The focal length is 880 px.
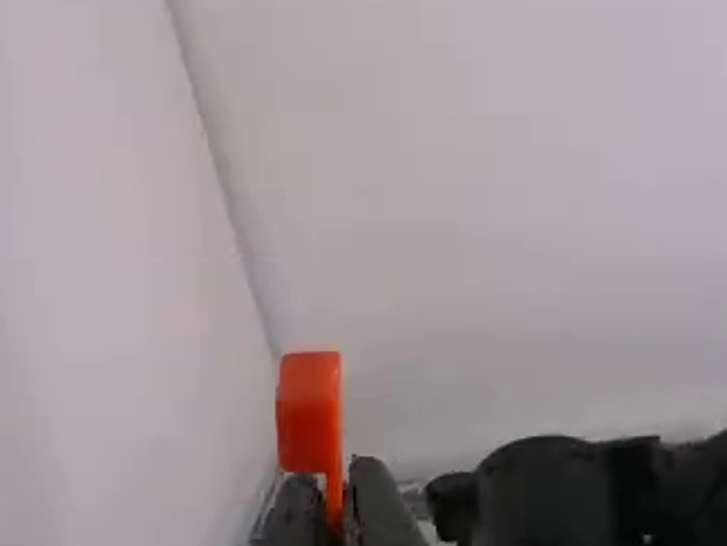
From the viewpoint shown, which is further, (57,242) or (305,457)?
(57,242)

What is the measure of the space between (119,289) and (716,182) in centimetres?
59.0

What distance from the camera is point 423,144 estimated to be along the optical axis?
0.92 metres

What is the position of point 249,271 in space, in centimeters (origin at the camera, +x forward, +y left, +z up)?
(100.6, 13.1, 0.3)

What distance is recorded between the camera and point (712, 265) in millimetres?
914

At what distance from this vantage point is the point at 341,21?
892 millimetres

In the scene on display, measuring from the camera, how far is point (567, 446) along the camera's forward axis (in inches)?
11.76

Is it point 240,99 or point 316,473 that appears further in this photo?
point 240,99

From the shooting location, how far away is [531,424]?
1007 millimetres

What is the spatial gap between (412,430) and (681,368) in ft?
1.00

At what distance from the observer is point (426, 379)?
1.01 meters

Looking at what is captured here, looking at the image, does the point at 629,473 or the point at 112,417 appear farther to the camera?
the point at 112,417

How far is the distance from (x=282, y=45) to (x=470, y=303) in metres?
0.35

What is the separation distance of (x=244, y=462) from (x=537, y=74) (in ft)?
1.61

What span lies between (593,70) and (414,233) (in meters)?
0.25

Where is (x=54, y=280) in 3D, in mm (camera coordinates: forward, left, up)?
(620, 221, -5)

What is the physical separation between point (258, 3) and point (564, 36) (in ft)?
1.04

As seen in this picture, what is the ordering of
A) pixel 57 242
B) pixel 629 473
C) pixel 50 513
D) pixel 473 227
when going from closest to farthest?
1. pixel 629 473
2. pixel 50 513
3. pixel 57 242
4. pixel 473 227

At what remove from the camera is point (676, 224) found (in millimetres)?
906

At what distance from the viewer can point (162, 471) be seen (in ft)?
2.39

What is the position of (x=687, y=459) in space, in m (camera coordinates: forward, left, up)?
(0.276, -0.099, -0.057)

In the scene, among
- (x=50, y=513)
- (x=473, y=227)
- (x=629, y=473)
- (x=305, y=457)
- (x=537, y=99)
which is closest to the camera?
(x=305, y=457)

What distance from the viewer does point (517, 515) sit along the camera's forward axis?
0.27 m
